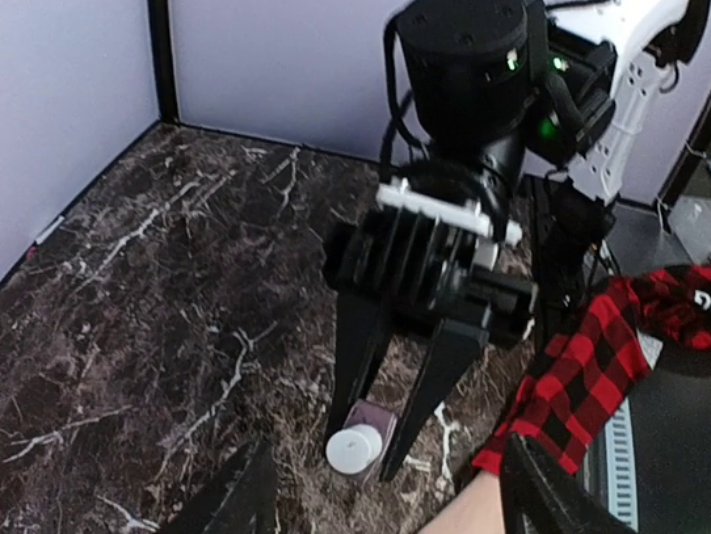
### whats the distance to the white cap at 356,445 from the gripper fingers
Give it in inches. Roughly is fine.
2

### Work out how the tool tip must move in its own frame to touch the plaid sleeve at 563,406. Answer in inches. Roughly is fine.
right 8, down 10, forward 10

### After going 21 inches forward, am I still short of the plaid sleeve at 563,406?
No.

